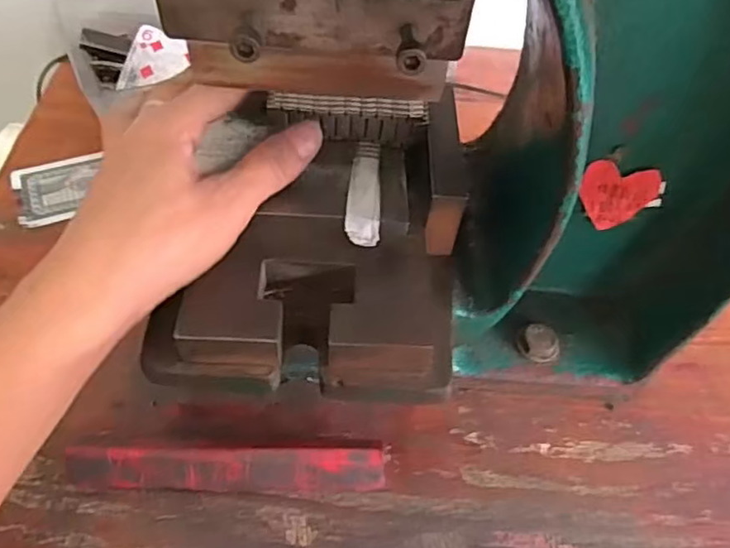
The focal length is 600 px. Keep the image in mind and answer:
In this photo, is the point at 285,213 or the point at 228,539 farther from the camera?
the point at 228,539

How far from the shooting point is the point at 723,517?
1.008ft

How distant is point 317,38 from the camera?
205 millimetres

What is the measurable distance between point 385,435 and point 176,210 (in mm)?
169

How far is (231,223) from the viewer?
0.794 feet

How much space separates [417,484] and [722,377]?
0.20m

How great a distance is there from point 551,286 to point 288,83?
20.1 cm

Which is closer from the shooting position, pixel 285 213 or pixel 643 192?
pixel 285 213

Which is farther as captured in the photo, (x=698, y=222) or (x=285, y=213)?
(x=698, y=222)

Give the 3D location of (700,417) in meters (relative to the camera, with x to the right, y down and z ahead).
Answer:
(0.195, 0.083, 0.343)

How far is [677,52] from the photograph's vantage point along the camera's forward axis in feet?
0.79

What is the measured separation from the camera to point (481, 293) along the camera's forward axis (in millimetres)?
290

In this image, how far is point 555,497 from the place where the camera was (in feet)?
1.02

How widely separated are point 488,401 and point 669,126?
0.560 ft

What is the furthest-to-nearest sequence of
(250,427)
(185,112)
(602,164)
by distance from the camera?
1. (250,427)
2. (602,164)
3. (185,112)

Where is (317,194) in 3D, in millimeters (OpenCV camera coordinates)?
(-21, -36, 269)

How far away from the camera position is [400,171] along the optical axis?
285mm

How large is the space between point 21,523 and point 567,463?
27.3cm

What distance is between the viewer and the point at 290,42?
0.21 metres

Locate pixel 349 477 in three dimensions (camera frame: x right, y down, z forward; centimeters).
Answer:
(-0.8, 10.0, 29.6)

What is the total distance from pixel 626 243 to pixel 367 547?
0.21 m

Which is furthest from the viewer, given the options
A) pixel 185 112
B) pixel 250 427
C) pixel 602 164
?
pixel 250 427

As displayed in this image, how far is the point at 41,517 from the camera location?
0.959 feet
